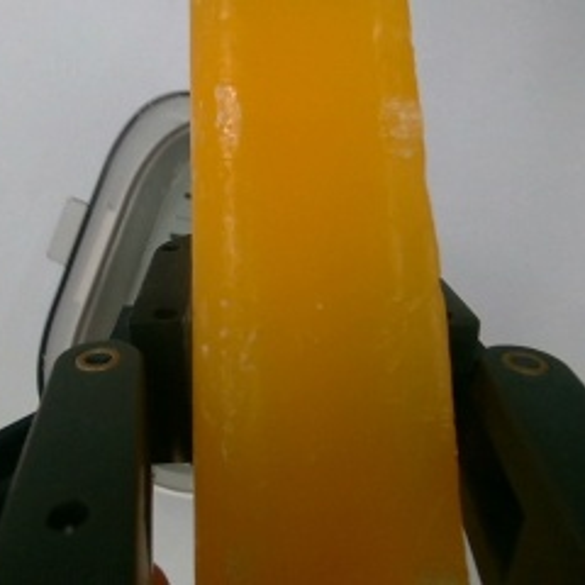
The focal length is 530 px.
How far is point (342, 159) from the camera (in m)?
0.077
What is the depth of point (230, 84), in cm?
7.9
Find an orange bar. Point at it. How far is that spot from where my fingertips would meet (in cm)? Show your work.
Where the fingertips would meet: at (269, 269), depth ≈ 10.8 cm
Orange bar: at (322, 418), depth ≈ 7.0 cm
Ahead = object depth - fingertip depth = 7.0 - 10.8 = -3.8 cm
Right of the fingertips ≈ 0.5 cm
Down from the fingertips ≈ 2.1 cm
Distance = √(ahead² + right² + down²) = √((-3.8)² + 0.5² + 2.1²) = 4.4 cm
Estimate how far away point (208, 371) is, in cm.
7.2
